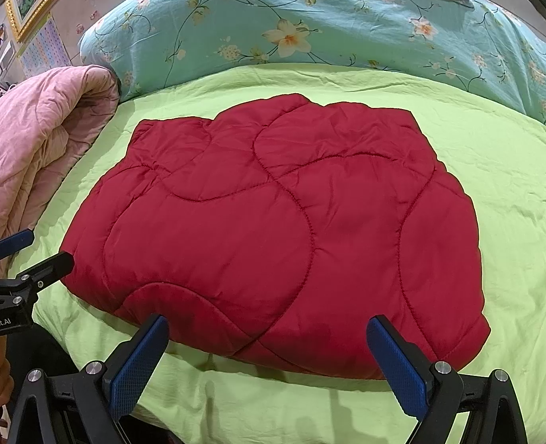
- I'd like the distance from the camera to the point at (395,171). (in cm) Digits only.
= 19.4
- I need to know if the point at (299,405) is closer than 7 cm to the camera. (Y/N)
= N
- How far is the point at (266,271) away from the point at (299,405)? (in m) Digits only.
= 0.117
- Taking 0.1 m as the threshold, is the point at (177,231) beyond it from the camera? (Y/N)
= Y
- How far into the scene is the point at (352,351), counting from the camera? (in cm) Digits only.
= 13.3
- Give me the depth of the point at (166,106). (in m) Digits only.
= 0.551
